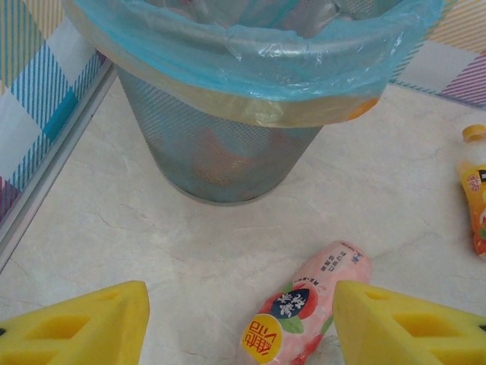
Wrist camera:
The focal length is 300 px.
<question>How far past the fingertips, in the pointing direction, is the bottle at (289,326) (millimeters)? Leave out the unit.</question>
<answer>132</answer>
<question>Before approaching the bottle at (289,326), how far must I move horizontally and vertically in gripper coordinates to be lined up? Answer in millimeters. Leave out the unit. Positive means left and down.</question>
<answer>-50, 181</answer>
